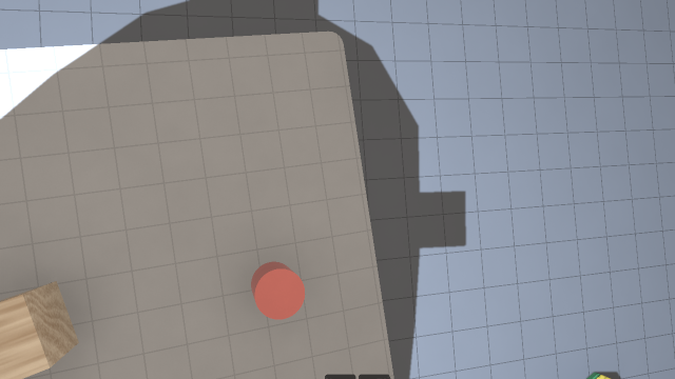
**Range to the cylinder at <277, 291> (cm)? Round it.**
28 cm

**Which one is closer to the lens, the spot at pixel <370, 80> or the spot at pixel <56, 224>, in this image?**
the spot at pixel <56, 224>

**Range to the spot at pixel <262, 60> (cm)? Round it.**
33 cm

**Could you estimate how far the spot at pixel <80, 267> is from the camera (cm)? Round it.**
29 cm

